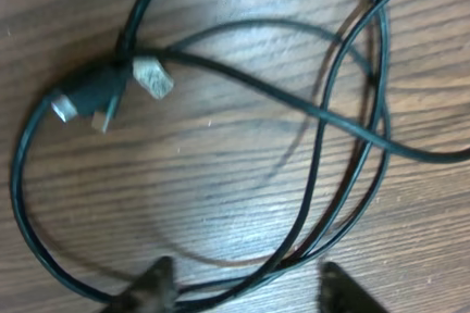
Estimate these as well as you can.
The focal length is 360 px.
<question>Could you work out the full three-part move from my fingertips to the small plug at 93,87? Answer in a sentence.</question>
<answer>The arm brings its fingertips to the small plug at 93,87 by translating the gripper 61 millimetres left, 35 millimetres up and 62 millimetres forward.</answer>
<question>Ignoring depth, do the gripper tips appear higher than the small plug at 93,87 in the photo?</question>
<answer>No.</answer>
